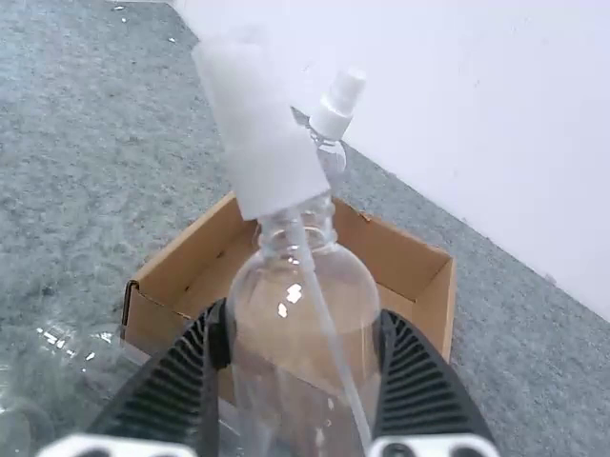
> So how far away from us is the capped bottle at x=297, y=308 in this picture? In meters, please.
about 0.116 meters
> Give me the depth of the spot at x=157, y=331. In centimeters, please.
about 22.8 centimeters
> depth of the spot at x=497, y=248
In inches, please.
about 18.3 inches
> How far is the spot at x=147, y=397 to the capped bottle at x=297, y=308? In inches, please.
about 1.7 inches
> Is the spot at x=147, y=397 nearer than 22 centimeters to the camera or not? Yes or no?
yes
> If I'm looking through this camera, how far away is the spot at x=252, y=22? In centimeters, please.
about 54.9 centimeters
